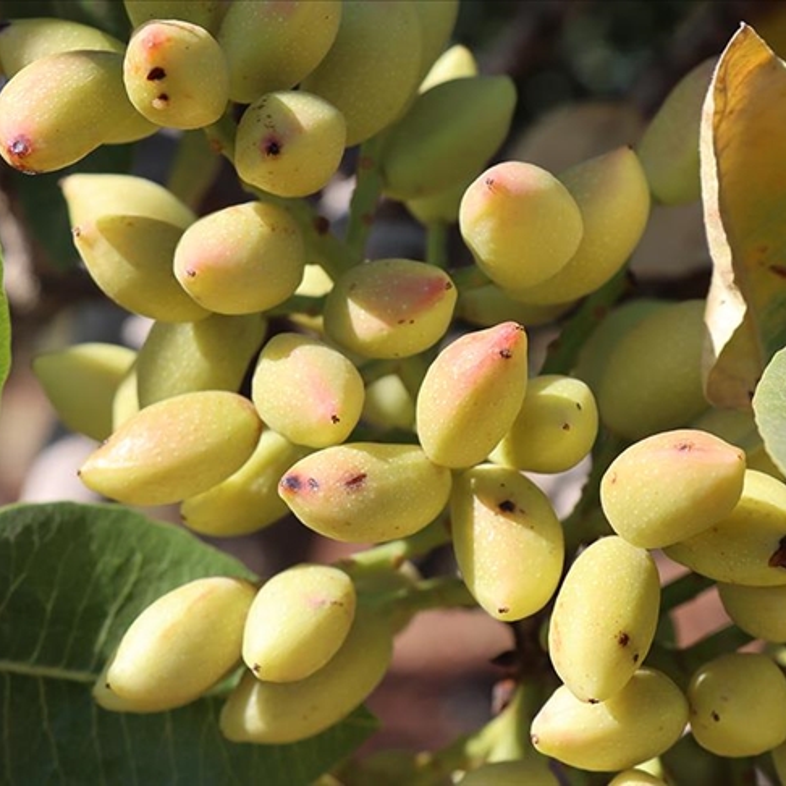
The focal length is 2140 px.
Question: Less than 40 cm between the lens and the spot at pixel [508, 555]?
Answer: yes

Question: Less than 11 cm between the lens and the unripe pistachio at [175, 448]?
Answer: no

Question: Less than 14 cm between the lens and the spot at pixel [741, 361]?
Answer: no

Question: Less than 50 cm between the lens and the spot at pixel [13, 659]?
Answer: yes

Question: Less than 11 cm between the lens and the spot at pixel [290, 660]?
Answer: no

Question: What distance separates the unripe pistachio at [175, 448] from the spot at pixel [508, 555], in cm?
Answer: Looks like 4.0 cm.

